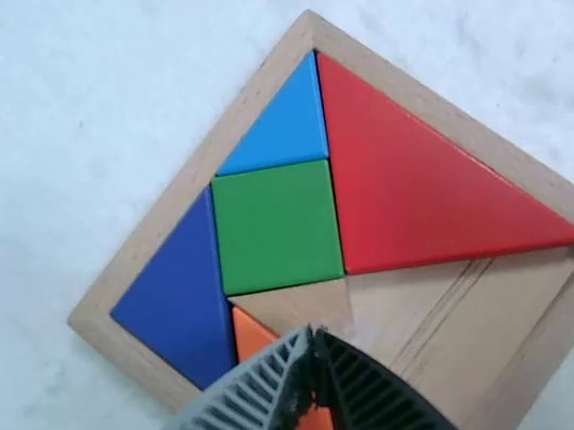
Question: If I tell a helper to swap the green square with the large red triangle near x=427, y=182, in which direction would they carry the green square across the image, left or right?
Answer: right

Question: After the wrist spins the camera half a turn around its viewing axis, where would the green square be relative to the large red triangle near x=427, y=182: right or left?
Answer: right

